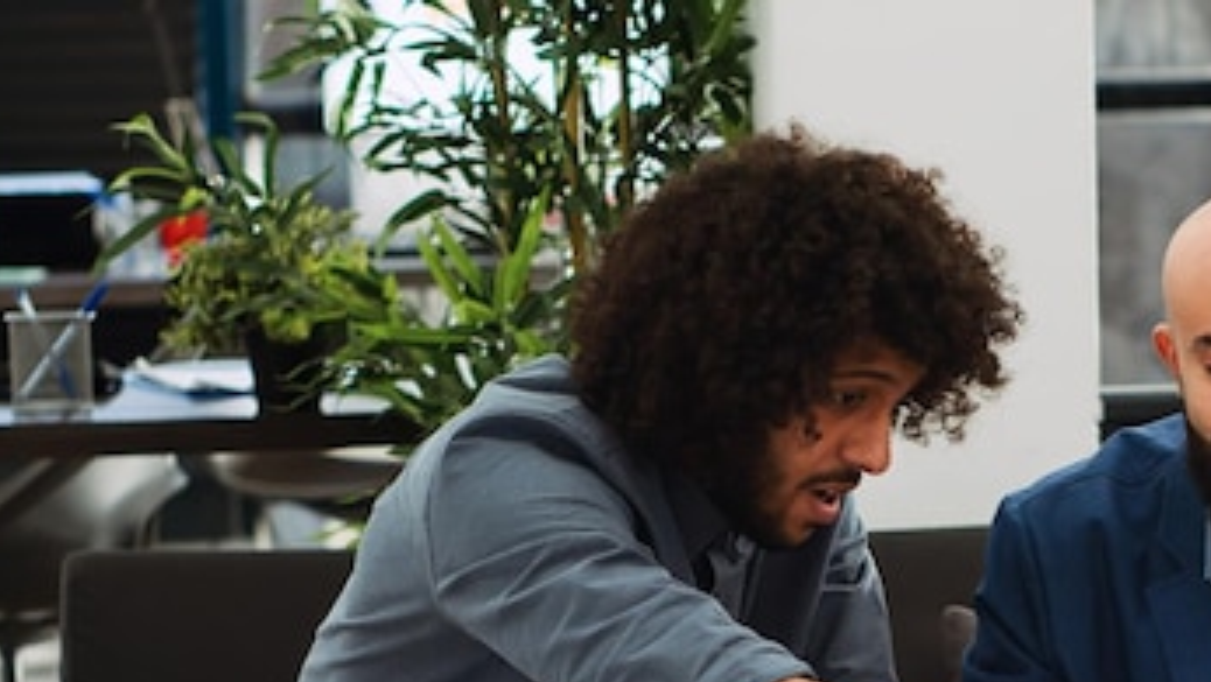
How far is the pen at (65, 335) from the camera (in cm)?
431.2
